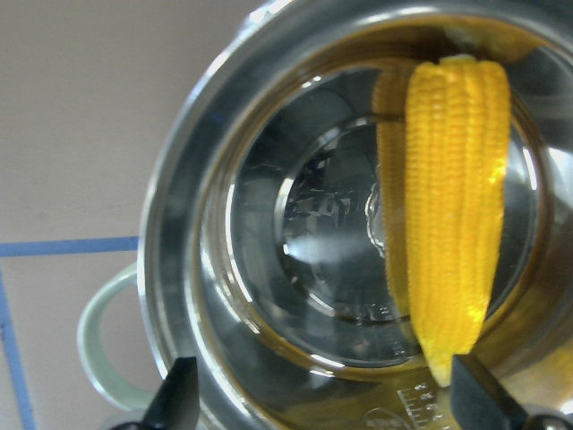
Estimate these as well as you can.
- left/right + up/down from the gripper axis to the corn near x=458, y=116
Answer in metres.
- 0.064 metres right, 0.099 metres up
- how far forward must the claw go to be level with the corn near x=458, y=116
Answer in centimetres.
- approx. 3.5 centimetres
